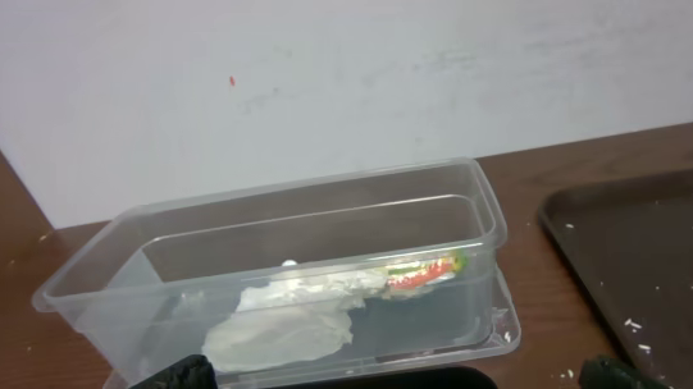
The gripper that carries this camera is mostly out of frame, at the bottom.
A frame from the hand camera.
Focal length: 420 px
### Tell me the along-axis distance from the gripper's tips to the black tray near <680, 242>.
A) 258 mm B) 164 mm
A

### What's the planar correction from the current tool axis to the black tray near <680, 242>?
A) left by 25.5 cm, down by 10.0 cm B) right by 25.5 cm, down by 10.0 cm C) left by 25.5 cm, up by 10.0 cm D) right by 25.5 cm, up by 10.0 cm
B

